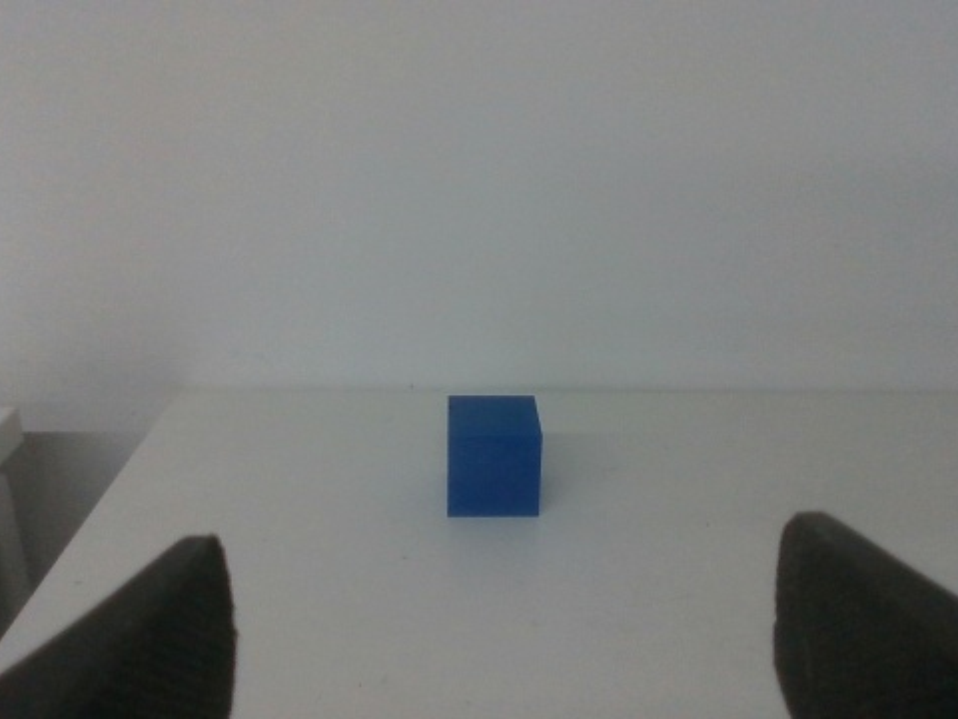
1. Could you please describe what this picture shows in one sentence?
A blue cube sits on a white tabletop in front of a plain pale wall, with two dark gripper fingers visible at the lower corners.
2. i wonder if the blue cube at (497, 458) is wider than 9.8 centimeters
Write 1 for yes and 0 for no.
0
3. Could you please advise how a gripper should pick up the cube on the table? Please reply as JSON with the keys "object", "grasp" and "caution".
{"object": "cube", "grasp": "close the fingers evenly on two opposite vertical sides", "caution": "centre the cube between the fingers first so it is not pushed or tipped"}
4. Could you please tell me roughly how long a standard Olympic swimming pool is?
A standard Olympic swimming pool is 50 metres long.
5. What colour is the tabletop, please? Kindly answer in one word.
White
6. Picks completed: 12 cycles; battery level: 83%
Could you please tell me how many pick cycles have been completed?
12 pick cycles have been completed.
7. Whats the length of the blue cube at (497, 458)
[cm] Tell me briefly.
6.9 centimeters end to end.
